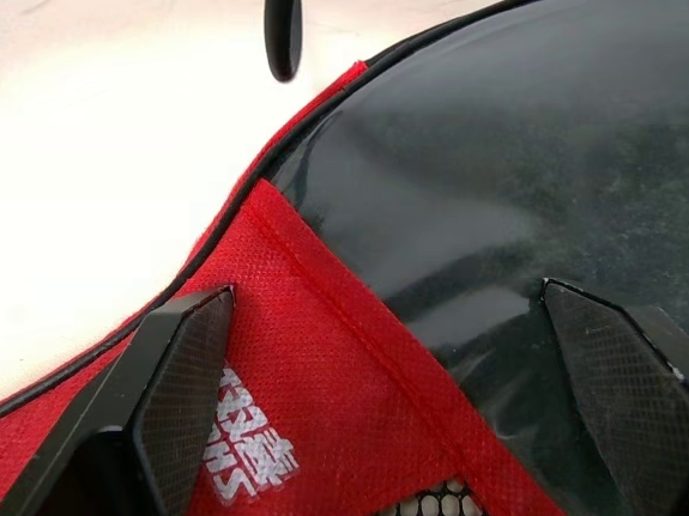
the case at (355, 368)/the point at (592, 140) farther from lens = point at (592, 140)
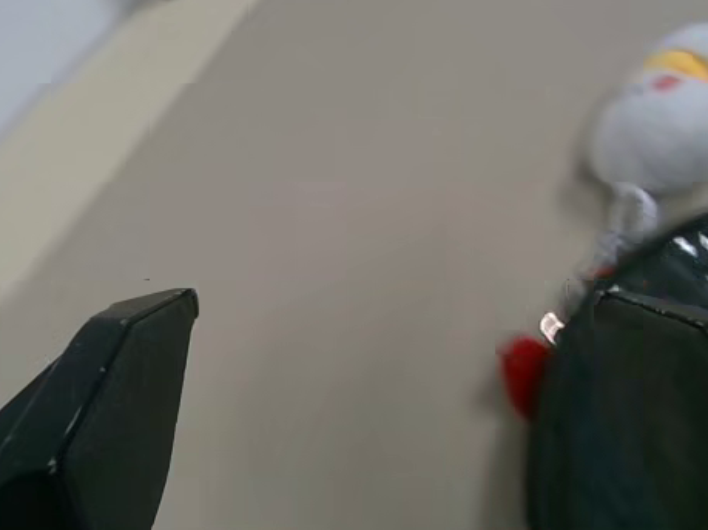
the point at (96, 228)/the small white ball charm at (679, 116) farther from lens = point at (96, 228)
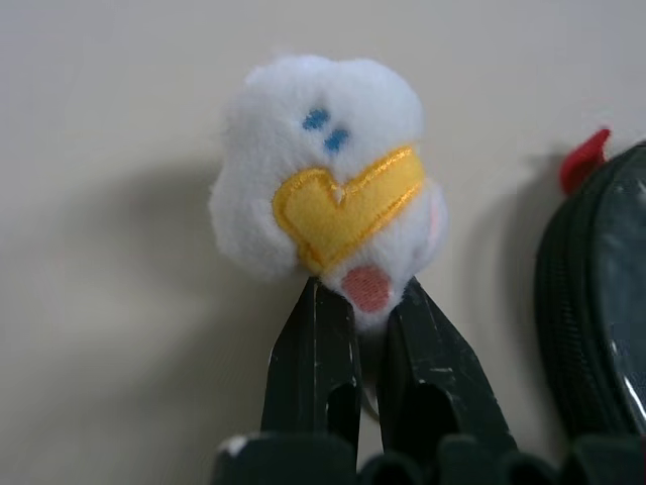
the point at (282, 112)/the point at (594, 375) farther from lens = point at (594, 375)
